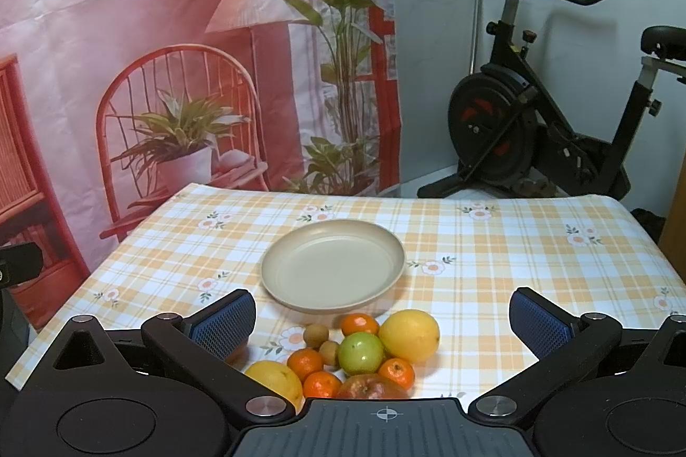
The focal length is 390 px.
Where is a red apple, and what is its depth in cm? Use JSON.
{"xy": [372, 388], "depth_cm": 30.7}
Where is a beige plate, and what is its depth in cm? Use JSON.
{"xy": [333, 266], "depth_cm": 54.2}
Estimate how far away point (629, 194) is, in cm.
135.9
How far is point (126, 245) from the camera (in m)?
0.602
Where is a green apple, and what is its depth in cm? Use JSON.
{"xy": [361, 352], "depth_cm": 36.6}
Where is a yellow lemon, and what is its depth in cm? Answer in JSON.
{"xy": [409, 335], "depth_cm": 37.0}
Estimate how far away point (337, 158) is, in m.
1.163
